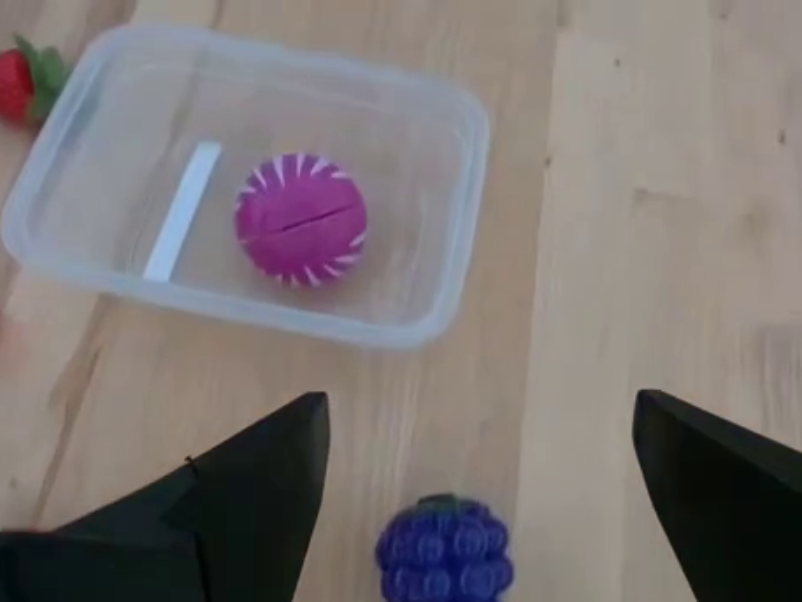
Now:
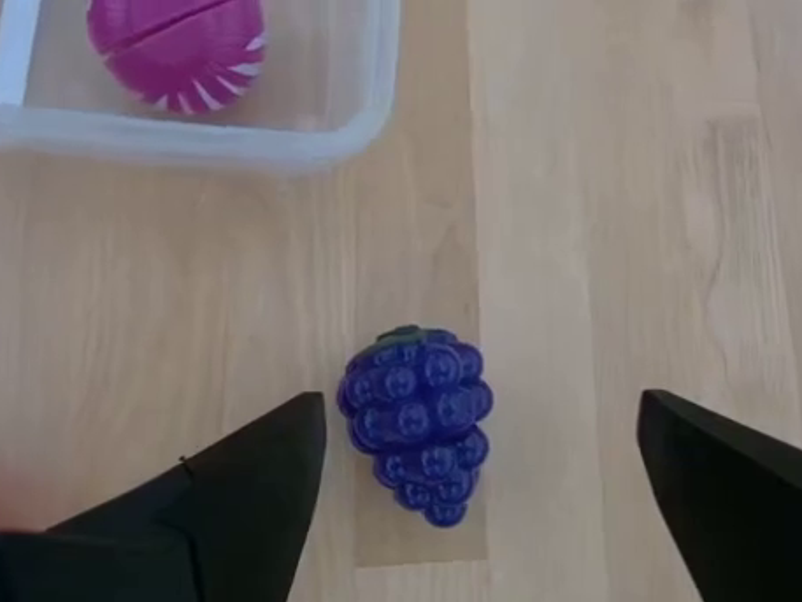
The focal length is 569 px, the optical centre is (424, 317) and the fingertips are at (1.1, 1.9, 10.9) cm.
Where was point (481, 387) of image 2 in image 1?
[504, 561]
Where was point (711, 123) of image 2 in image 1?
[761, 330]
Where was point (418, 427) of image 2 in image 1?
[440, 593]
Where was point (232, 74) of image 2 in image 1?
[335, 263]
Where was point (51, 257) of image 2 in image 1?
[169, 390]
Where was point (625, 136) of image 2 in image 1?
[674, 336]
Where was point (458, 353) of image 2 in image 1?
[486, 529]
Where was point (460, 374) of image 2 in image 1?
[485, 549]
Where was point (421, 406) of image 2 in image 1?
[445, 574]
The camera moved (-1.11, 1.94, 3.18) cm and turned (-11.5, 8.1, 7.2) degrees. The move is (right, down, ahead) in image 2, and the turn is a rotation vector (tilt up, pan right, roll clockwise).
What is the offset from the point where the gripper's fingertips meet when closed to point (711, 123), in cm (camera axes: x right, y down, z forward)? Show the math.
Same point in image 1: (761, 330)
Lens distortion: small
Without the rotation = (761, 330) rotated by (11.5, -8.1, -7.2) degrees = (658, 182)
Parallax in y = 182 - 123 = 59 px
Pixels from centre = 182 - 317 = -135 px
Depth = (focal length × move down - pixels from centre × move ahead) / parallax = (569 × 1.94 - (-135) × 3.18) / 59 = (1103.86 - (-429.3)) / 59 = 1533.16 / 59 = 26.0 cm
Right of the camera ≈ 13.3 cm
Down from the camera ≈ -8.9 cm
Offset = (right, down, depth) - fingertips = (13.3, -8.9, 26.0) - (1.1, 1.9, 10.9) = (12.2, -10.8, 15.1) cm
Between the fingers? no
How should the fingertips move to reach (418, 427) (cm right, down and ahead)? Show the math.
Same point in image 1: (440, 593)
Lens distortion: small
Without the rotation = (440, 593) rotated by (11.5, -8.1, -7.2) degrees = (386, 464)
Parallax in y = 464 - 427 = 37 px
Pixels from centre = 464 - 317 = 147 px
Depth = (focal length × move down - pixels from centre × move ahead) / parallax = (569 × 1.94 - 147 × 3.18) / 37 = (1103.86 - 467.46) / 37 = 636.4 / 37 = 17.2 cm
Right of the camera = (x - centre x) × depth / focal length = (418 - 424) × 17.2 / 569 = -0.2 cm
Down from the camera = (y - centre y) × depth / focal length = (427 - 317) × 17.2 / 569 = 3.3 cm
Offset = (right, down, depth) - fingertips = (-0.2, 3.3, 17.2) - (1.1, 1.9, 10.9) = (-1.3, 1.4, 6.3) cm
Between the fingers? no
